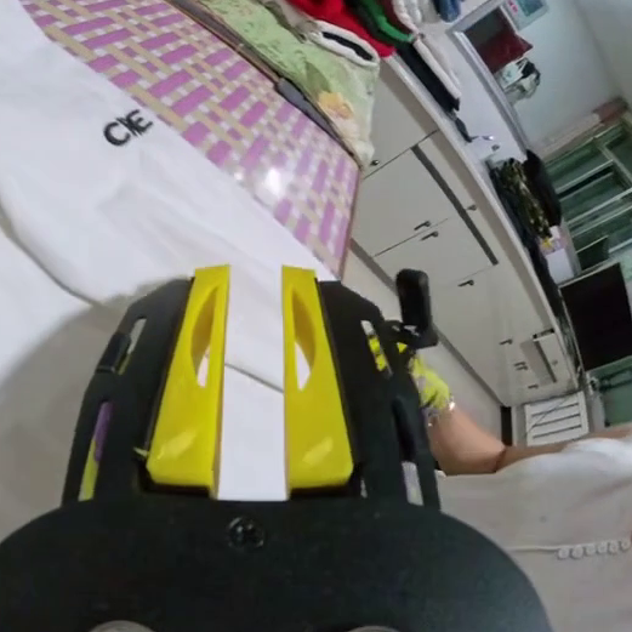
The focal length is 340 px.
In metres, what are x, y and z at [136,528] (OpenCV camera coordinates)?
(-0.028, 0.037, 0.047)

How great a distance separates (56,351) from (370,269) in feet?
5.634

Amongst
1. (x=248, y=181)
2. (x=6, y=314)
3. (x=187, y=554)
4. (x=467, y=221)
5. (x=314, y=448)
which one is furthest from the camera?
(x=467, y=221)

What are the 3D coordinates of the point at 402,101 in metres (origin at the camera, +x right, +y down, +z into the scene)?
(0.337, -0.757, 1.067)

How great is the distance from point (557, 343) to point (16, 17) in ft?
7.720

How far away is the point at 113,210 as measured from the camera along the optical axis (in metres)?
0.154

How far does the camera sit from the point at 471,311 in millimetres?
1807

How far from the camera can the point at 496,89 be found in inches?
47.14

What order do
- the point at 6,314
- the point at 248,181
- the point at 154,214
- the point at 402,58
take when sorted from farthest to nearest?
the point at 402,58 → the point at 248,181 → the point at 154,214 → the point at 6,314

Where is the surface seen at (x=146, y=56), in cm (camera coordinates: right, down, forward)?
(-15.2, -23.9, 23.0)

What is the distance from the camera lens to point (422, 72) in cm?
104.8

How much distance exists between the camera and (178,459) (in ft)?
0.211

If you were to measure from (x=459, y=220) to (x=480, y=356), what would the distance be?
103.2 cm

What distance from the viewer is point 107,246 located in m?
0.147

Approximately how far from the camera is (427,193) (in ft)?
4.410

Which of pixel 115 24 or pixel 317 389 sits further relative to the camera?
pixel 115 24

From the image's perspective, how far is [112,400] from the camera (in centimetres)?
7.0

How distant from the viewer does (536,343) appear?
1.869 metres

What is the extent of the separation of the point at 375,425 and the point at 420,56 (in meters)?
1.398

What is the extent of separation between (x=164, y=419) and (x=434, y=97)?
4.706ft

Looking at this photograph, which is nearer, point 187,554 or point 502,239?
point 187,554

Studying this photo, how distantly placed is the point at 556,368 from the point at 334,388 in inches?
96.32

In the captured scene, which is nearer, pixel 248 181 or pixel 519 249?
pixel 248 181
